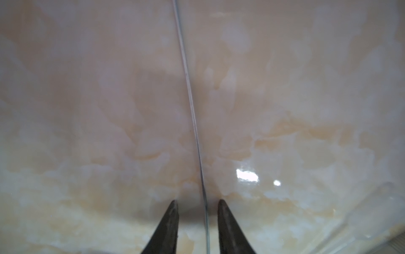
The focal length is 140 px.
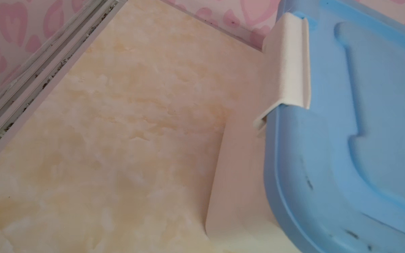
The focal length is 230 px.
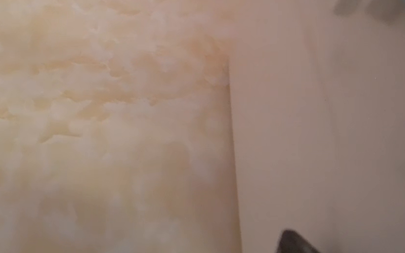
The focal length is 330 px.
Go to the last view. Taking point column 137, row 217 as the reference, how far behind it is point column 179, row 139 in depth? 32 millimetres
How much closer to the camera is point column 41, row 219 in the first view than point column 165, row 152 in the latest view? 118 millimetres
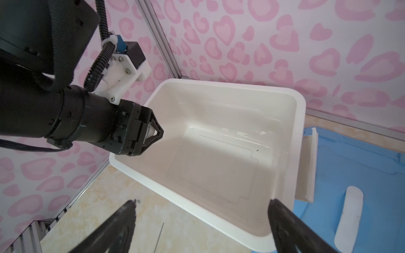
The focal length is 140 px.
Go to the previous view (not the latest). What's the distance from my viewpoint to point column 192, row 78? 256 millimetres
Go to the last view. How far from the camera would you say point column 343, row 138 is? 329 millimetres
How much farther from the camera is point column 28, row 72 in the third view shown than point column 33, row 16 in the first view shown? 149 millimetres
